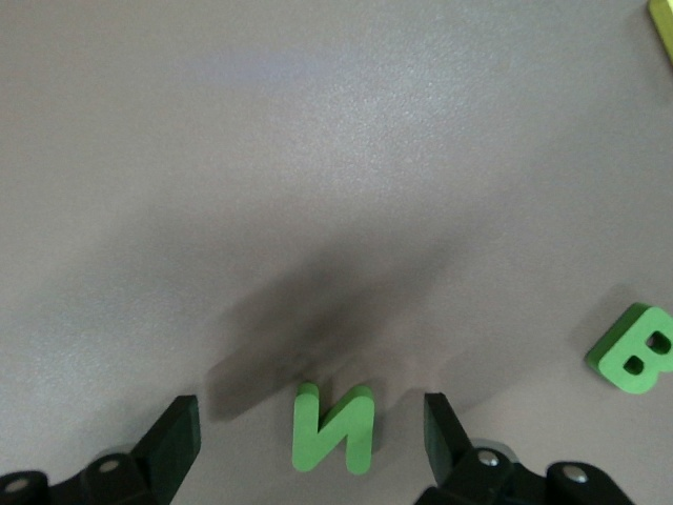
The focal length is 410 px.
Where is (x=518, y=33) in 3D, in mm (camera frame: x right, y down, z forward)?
(61, -74, 136)

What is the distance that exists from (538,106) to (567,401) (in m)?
0.111

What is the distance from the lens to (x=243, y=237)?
0.476 ft

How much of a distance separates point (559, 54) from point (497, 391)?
123 mm

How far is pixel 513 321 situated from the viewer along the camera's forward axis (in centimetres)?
15.1

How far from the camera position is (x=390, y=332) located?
15.1 cm

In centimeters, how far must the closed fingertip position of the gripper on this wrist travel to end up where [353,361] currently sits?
2.8

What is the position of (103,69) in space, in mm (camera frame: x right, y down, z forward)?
(-79, -62, 136)

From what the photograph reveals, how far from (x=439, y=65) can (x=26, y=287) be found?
6.54 inches

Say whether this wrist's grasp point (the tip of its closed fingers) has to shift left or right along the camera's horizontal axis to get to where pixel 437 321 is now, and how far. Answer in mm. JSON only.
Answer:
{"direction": "right", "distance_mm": 48}

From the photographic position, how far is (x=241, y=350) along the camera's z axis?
15.1 cm

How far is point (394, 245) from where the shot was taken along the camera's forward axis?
0.479ft

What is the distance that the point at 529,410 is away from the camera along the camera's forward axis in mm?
156

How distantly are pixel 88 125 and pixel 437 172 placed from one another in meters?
0.122

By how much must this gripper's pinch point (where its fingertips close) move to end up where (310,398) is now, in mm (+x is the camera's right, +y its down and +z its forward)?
(1, -7, -16)

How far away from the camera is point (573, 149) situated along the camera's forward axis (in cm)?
14.2

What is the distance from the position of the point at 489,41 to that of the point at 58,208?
160 mm

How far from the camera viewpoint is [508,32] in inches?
5.34

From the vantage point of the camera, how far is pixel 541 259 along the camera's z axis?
0.484 feet

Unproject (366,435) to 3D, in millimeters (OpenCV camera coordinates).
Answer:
(10, 67, 150)

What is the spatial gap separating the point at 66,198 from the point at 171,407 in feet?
0.269

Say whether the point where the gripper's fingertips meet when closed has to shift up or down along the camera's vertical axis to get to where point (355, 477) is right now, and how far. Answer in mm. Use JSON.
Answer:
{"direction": "down", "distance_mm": 28}

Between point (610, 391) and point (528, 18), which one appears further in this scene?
point (610, 391)
